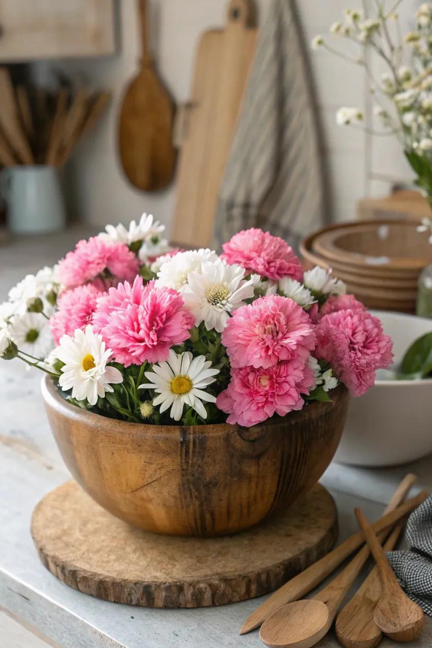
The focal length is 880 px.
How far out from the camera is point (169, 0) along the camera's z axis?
227cm

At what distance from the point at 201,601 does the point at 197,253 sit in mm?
302

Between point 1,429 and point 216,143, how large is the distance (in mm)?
1221

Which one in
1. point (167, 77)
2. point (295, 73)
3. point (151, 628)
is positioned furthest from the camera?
point (167, 77)

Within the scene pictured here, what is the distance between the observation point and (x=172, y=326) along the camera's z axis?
0.72 meters

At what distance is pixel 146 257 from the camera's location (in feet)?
3.13

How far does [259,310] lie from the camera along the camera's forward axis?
0.73 m

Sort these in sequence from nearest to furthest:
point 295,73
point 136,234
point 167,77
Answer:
1. point 136,234
2. point 295,73
3. point 167,77

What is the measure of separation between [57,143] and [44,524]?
1.81 m

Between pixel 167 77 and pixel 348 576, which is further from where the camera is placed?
pixel 167 77

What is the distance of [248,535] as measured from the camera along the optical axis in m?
0.85

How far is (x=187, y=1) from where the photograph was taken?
2.21 m

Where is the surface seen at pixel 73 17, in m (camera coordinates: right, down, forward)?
(-0.38, -0.81, 2.31)

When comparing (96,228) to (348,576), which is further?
(96,228)

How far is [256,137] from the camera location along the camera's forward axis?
1.93 metres

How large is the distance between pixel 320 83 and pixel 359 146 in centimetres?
17

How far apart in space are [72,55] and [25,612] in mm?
1801

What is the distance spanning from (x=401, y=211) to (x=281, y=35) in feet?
1.66

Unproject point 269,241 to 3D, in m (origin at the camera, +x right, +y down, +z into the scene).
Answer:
(0.05, -0.08, 0.85)

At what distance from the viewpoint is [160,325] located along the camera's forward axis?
71 centimetres

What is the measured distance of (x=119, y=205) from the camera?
256 cm

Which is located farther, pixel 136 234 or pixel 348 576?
pixel 136 234

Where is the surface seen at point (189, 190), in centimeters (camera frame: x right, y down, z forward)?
(-7, -34, 227)
